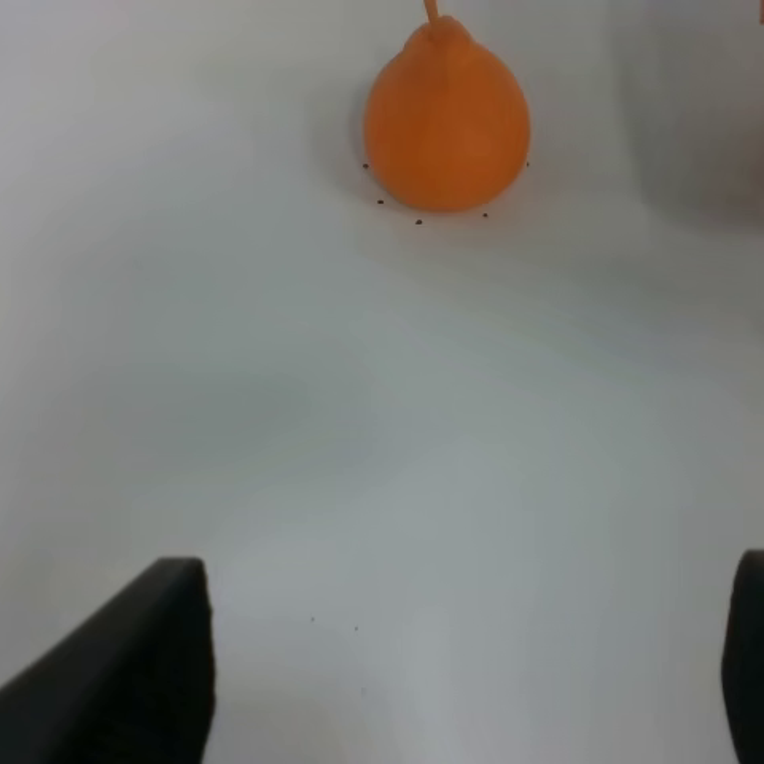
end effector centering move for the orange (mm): left 1 / up 16
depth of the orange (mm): 441
